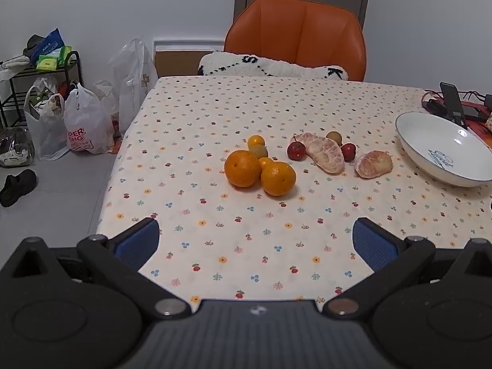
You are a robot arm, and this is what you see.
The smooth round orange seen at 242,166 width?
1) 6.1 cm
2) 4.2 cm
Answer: 2)
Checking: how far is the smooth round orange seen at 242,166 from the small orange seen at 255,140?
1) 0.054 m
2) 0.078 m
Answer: 2)
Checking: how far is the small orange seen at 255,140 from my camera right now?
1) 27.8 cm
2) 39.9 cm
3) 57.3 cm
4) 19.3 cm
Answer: 2)
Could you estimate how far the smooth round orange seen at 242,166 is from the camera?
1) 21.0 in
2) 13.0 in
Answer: 2)
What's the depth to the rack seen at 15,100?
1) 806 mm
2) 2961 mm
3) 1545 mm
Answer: 3)
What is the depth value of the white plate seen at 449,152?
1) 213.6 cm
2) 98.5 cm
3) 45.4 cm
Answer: 3)
